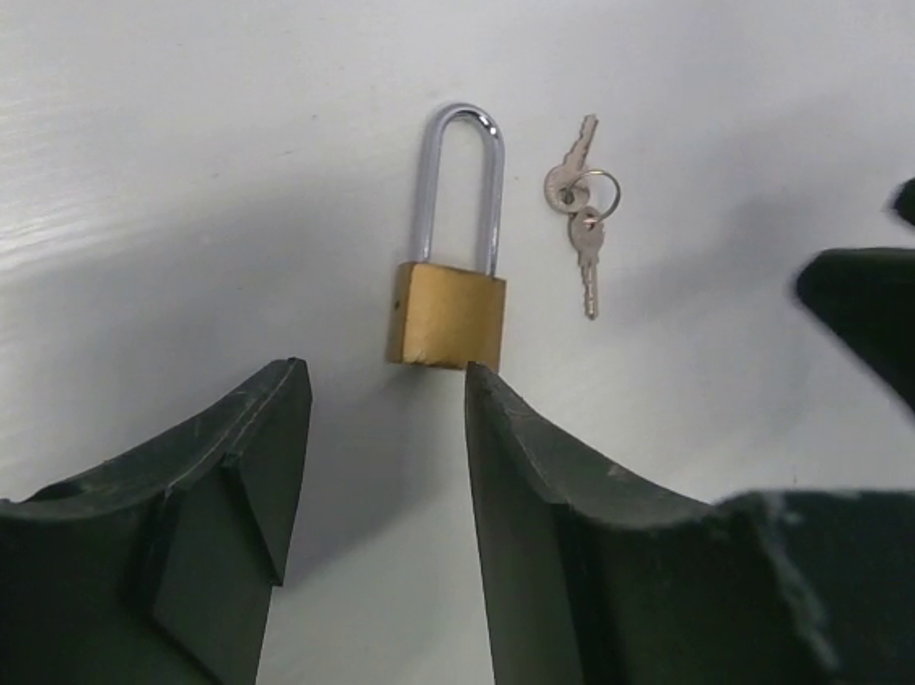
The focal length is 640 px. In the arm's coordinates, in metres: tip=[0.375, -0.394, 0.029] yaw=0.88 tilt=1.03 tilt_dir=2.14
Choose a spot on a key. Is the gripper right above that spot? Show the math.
Key: pixel (585, 224)
Going straight down, the gripper lands at: (364, 369)
Gap right in the picture ≈ 0.071 m
Gap up in the picture ≈ 0.043 m
Picture right, in the arm's axes = (cos(yaw), sin(yaw)) = (cos(0.88), sin(0.88)) = (0.637, 0.771)
Picture up, in the arm's axes = (-sin(yaw), cos(yaw)) = (-0.771, 0.637)
Move = gap right × picture right + gap up × picture up = 0.071 × (0.637, 0.771) + 0.043 × (-0.771, 0.637) = (0.012, 0.082) m
New position = tip + move = (0.375, -0.394) + (0.012, 0.082) = (0.387, -0.312) m
Length of the move = √(0.012² + 0.082²) = 0.083 m
Lined up (within 0.02 m)? 0.083 ≥ 0.02, so no
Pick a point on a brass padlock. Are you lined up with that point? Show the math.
Brass padlock: pixel (449, 311)
Going straight down, the gripper lands at: (364, 369)
Gap right in the picture ≈ 0.019 m
Gap up in the picture ≈ 0.015 m
Picture right, in the arm's axes = (cos(yaw), sin(yaw)) = (cos(0.88), sin(0.88)) = (0.637, 0.771)
Picture up, in the arm's axes = (-sin(yaw), cos(yaw)) = (-0.771, 0.637)
Move = gap right × picture right + gap up × picture up = 0.019 × (0.637, 0.771) + 0.015 × (-0.771, 0.637) = (0.001, 0.024) m
New position = tip + move = (0.375, -0.394) + (0.001, 0.024) = (0.376, -0.370) m
Length of the move = √(0.001² + 0.024²) = 0.024 m
Lined up (within 0.02 m)? 0.024 ≥ 0.02, so no
